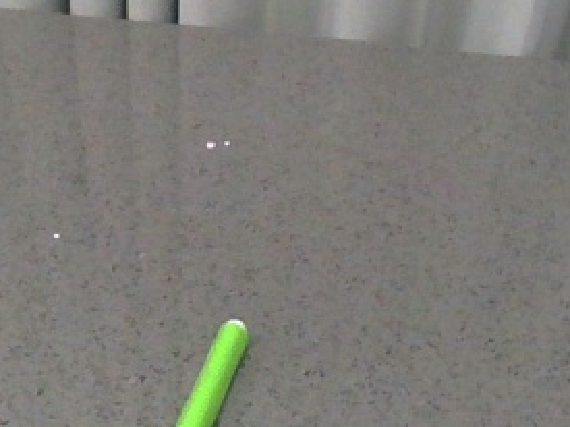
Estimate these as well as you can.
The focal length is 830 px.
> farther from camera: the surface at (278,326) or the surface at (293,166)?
the surface at (293,166)
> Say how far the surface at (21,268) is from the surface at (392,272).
around 8.2 in
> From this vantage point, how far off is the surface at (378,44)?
around 28.6 in
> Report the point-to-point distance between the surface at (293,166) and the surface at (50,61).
around 9.4 in
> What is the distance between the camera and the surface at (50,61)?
around 25.8 in
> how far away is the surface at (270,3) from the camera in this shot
around 28.7 in
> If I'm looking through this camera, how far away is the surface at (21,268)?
around 17.9 in
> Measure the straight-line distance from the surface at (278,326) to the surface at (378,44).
around 14.5 in
